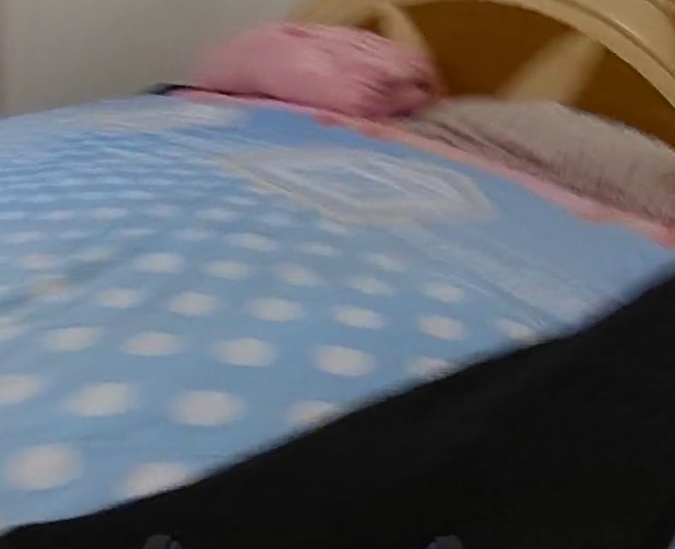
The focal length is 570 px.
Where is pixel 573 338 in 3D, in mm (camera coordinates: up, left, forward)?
(-40, -174, 386)

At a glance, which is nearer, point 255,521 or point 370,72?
point 255,521

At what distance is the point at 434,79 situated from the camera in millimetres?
1506

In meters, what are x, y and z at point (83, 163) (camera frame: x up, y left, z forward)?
(0.173, 0.352, 0.734)

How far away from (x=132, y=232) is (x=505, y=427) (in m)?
0.371

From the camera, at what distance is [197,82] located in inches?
60.68

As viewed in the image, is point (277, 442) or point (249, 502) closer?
point (249, 502)

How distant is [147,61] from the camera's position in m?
2.279

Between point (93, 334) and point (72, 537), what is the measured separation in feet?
0.599

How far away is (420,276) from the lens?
470mm

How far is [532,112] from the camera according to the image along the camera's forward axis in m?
1.067

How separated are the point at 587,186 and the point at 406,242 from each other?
1.696 ft

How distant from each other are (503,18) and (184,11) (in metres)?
1.554

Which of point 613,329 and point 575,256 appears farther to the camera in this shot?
point 575,256

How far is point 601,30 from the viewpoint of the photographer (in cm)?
112.9

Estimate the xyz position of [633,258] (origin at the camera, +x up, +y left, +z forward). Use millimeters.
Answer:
(35, -331, 572)

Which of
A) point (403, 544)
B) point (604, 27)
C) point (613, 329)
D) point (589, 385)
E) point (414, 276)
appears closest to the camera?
point (403, 544)

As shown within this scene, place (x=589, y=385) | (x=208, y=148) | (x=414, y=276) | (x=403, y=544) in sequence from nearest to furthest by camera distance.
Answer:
(x=403, y=544) → (x=589, y=385) → (x=414, y=276) → (x=208, y=148)

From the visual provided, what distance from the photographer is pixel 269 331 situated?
14.08 inches

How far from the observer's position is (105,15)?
2064 mm

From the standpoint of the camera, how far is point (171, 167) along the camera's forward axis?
2.368 ft

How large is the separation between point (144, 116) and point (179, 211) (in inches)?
26.81

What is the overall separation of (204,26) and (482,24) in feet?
4.828
